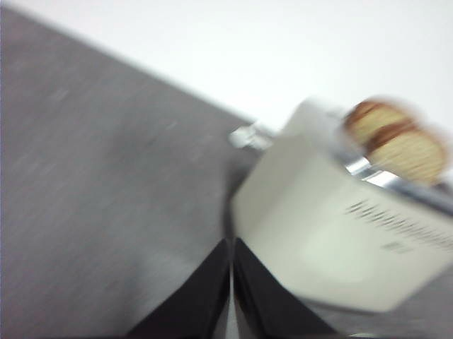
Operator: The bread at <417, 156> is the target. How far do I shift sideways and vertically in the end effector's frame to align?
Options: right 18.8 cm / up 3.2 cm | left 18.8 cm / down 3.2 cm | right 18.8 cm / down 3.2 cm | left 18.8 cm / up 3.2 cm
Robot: right 18.8 cm / down 3.2 cm
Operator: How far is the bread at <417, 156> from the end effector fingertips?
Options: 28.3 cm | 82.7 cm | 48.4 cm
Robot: 28.3 cm
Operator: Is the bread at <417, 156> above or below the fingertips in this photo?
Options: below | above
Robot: above
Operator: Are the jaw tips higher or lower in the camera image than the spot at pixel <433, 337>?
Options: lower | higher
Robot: higher
